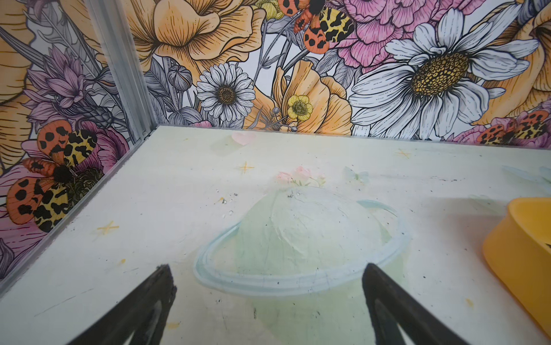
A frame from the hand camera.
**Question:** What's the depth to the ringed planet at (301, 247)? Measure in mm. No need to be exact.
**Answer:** 232 millimetres

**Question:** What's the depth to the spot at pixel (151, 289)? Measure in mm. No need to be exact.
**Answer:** 78 millimetres

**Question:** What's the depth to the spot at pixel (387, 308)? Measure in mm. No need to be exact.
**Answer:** 78 millimetres

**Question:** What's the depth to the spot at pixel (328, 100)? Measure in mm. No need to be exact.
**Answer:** 436 millimetres

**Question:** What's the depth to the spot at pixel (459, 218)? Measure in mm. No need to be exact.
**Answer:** 278 millimetres

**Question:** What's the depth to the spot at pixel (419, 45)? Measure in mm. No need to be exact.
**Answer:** 374 millimetres

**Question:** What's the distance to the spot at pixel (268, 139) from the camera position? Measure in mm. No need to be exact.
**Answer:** 407 millimetres

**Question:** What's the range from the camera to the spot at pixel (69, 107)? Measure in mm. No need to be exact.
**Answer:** 304 millimetres

